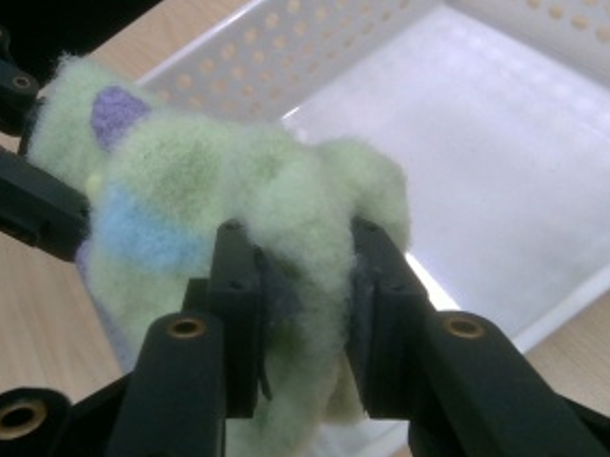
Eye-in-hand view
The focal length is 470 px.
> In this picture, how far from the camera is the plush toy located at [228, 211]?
It's 9.2 cm away.
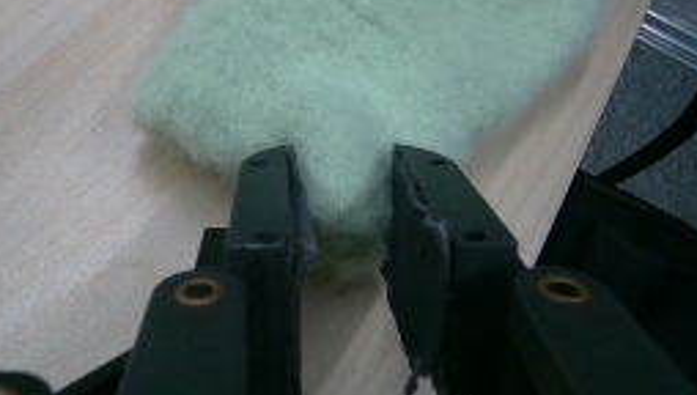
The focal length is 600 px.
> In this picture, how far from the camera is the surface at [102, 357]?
It's 9.9 cm away.
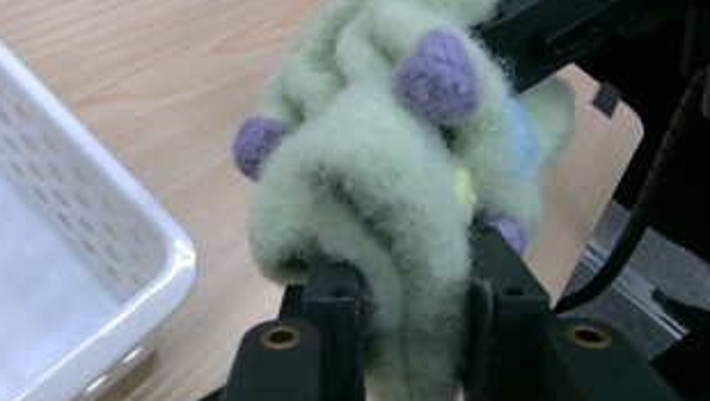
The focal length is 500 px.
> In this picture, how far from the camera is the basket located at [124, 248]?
It's 16.4 cm away.
